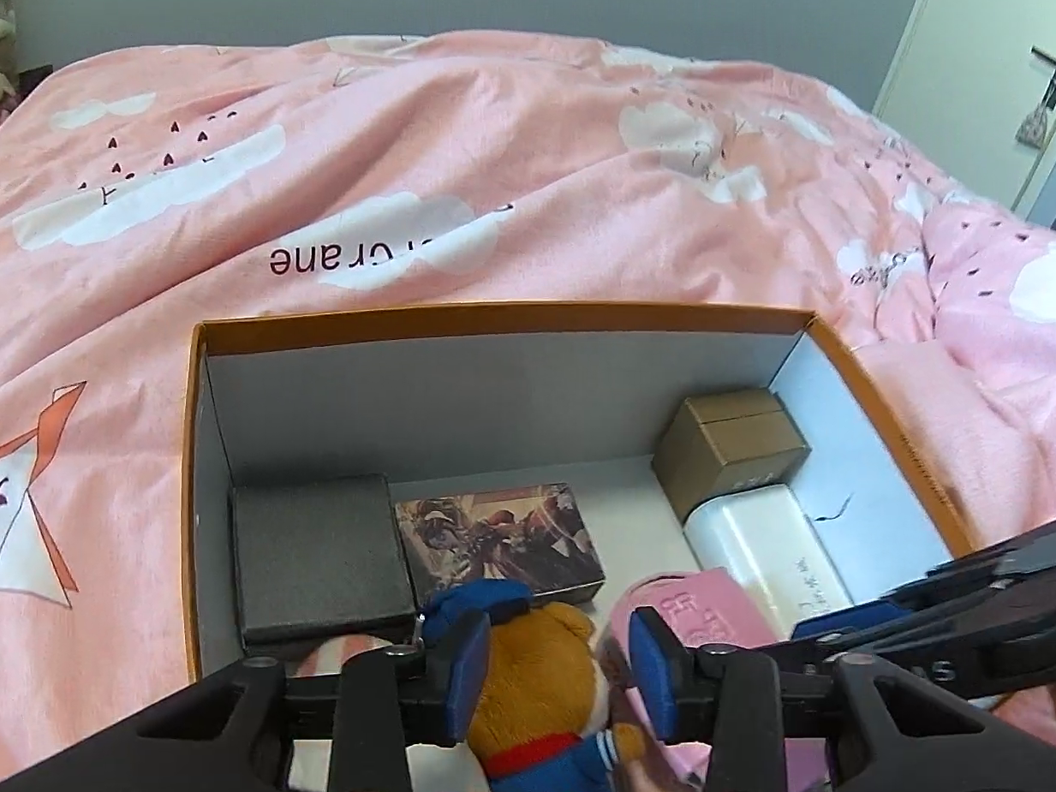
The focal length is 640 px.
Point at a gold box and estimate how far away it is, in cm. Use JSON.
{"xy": [733, 431], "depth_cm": 32.1}
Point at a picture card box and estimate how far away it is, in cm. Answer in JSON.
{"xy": [502, 533], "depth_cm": 29.2}
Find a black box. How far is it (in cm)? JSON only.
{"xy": [318, 555], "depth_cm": 24.9}
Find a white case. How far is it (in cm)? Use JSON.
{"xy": [763, 563], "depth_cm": 31.2}
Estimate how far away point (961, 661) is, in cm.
13.6
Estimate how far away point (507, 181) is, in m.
0.452
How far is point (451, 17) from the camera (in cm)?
154.3
